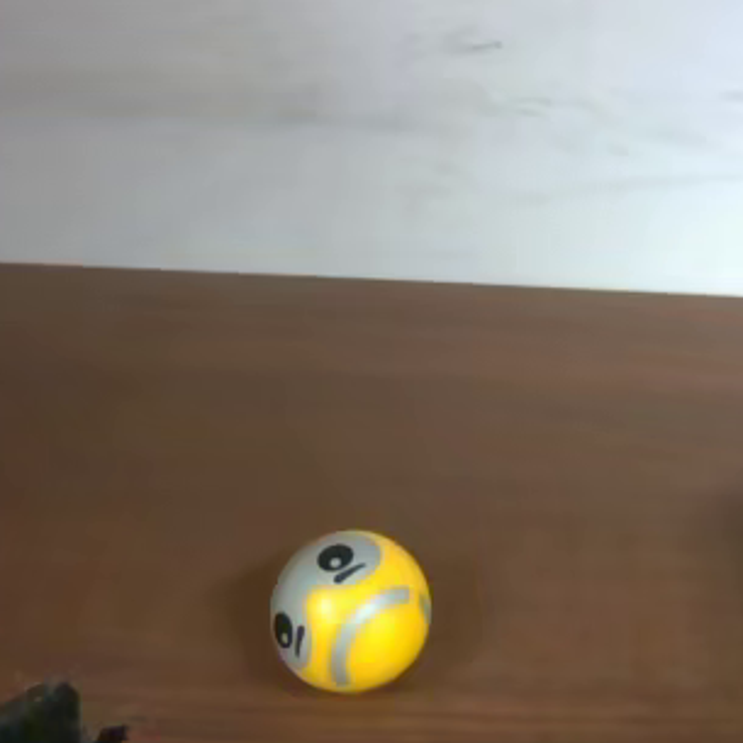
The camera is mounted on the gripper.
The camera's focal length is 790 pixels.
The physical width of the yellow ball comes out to 2.2in.
